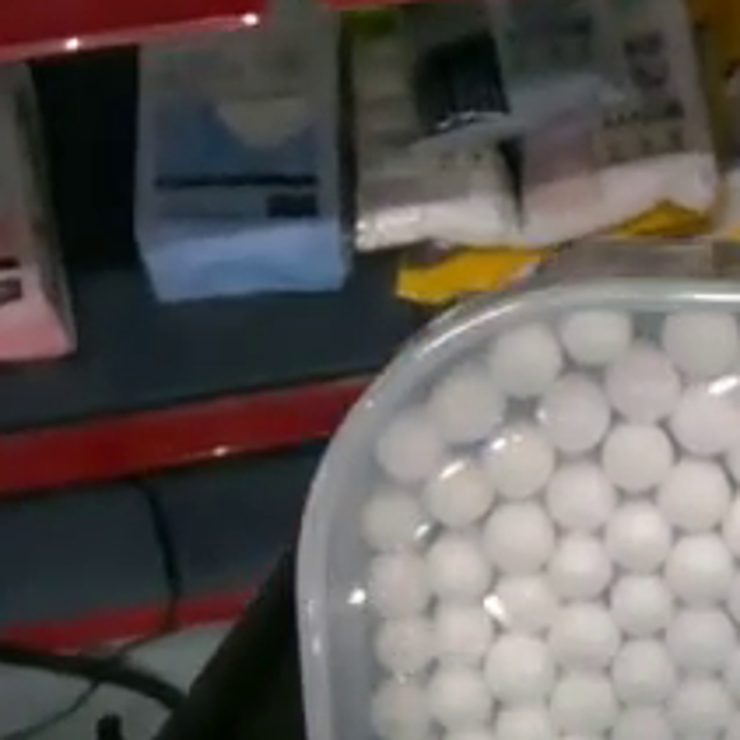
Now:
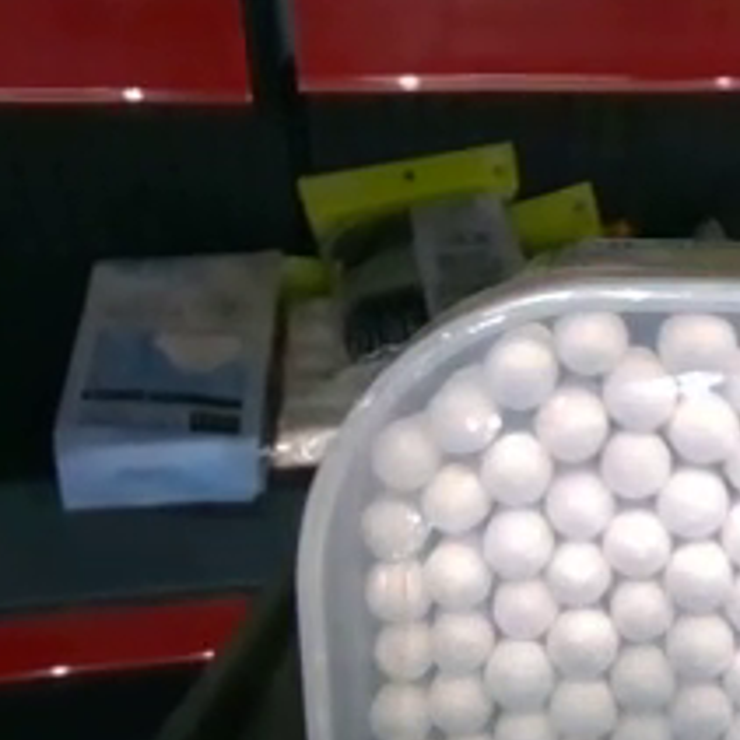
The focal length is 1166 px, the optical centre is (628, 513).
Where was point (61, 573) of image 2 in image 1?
[169, 368]
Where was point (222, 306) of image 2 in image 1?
[282, 60]
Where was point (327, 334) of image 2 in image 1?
[397, 87]
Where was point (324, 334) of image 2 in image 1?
[394, 86]
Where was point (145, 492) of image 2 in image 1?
[235, 282]
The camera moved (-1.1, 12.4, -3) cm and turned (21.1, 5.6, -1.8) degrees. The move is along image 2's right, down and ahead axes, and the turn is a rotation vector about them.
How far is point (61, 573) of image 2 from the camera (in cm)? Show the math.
Match in image 1: (169, 368)
Lens distortion: small
With the camera's turn undone = (169, 368) rotated by (-21.1, -5.6, 1.8) degrees = (17, 790)
Parallax in y = 790 - 573 = 217 px
Pixels from centre = 790 - 513 = 277 px
Depth = (focal length * move down - pixels from centre * move ahead) / parallax = (1166 * 12.4 - 277 * (-3)) / 217 = (14458.4 - (-831)) / 217 = 15289.4 / 217 = 70.5 cm
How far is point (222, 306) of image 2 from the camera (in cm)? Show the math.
Match in image 1: (282, 60)
Lens distortion: small
With the camera's turn undone = (282, 60) rotated by (-21.1, -5.6, 1.8) degrees = (190, 492)
Parallax in y = 492 - 306 = 186 px
Pixels from centre = 492 - 513 = -21 px
Depth = (focal length * move down - pixels from centre * move ahead) / parallax = (1166 * 12.4 - (-21) * (-3)) / 186 = (14458.4 - 63) / 186 = 14395.4 / 186 = 77.4 cm
